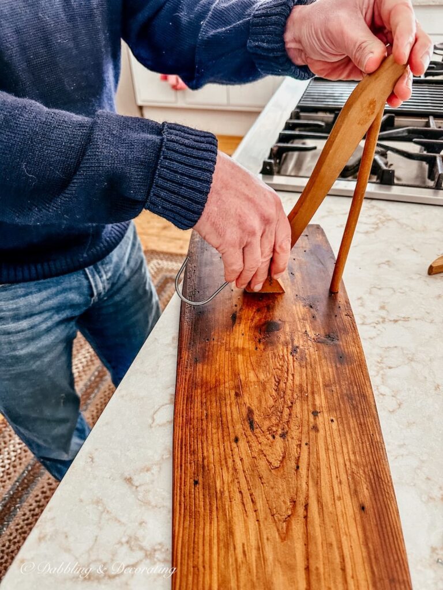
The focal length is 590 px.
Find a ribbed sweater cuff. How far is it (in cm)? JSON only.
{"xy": [183, 174], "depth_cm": 62.8}
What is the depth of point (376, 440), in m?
0.612
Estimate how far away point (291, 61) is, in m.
0.817
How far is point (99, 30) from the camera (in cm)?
83.8
